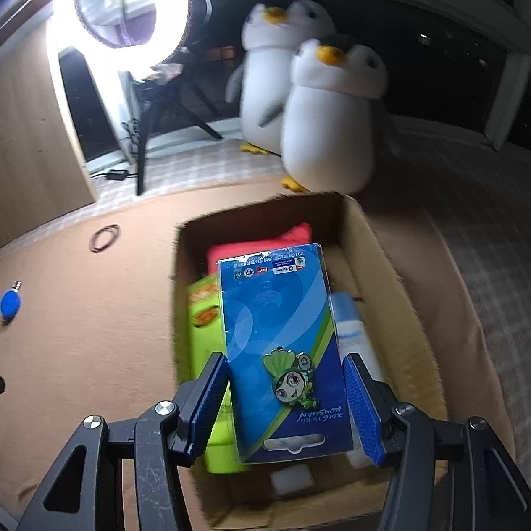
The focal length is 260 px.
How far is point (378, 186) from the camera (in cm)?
33.4
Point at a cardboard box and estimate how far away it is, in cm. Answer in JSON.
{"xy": [237, 503], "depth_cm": 15.6}
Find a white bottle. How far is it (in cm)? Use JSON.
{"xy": [351, 332], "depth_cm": 19.7}
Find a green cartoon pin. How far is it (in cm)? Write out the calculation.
Position in the image: (293, 372)
Endpoints: (273, 387), (314, 372)
Apparent span = √((314 - 273)² + (387 - 372)²) = 44 px
Actual span ≈ 2.0 cm
Depth = focal length · actual span / apparent span = 260 · 2.0 / 44 = 11.8 cm
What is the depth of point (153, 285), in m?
0.268
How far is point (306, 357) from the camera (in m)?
0.116
